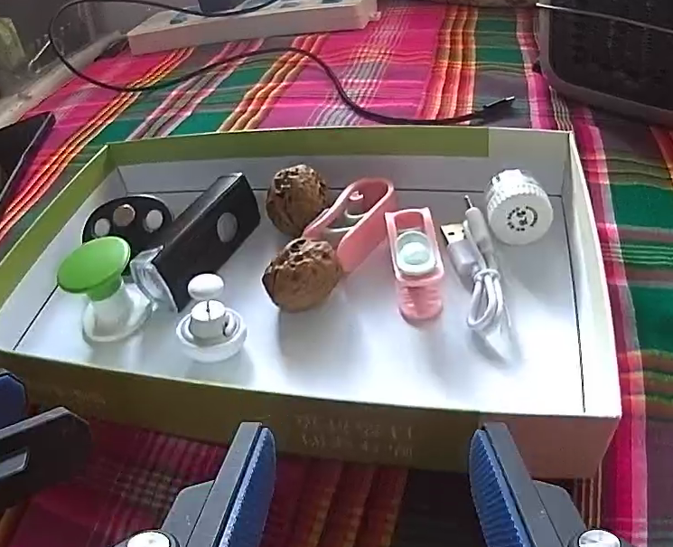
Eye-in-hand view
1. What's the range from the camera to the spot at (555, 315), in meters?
0.194
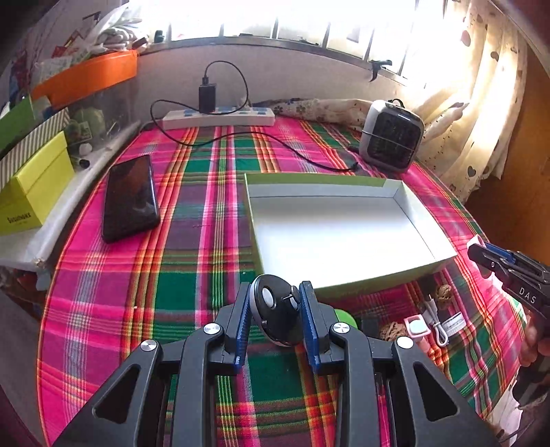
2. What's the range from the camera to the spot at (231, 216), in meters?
0.230
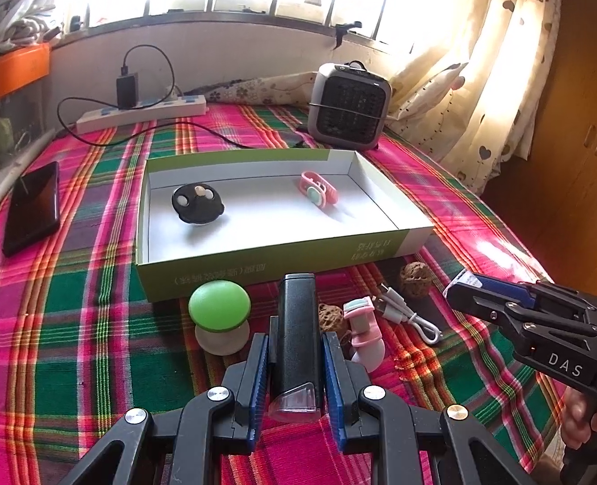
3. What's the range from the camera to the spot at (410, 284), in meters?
0.192
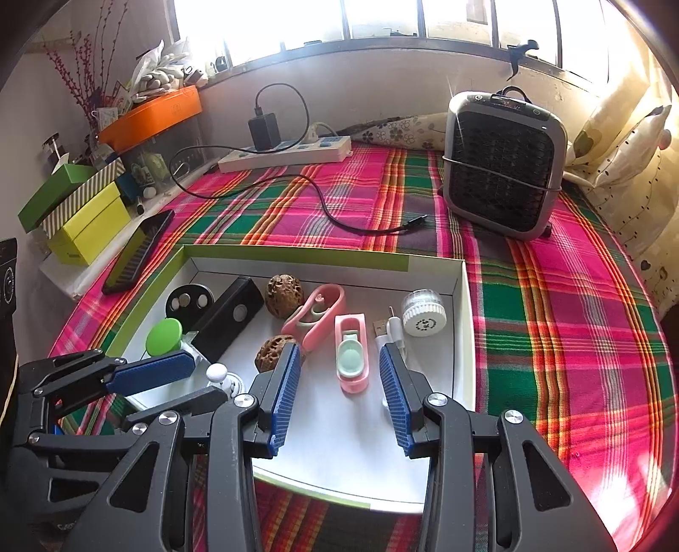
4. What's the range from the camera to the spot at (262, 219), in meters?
0.288
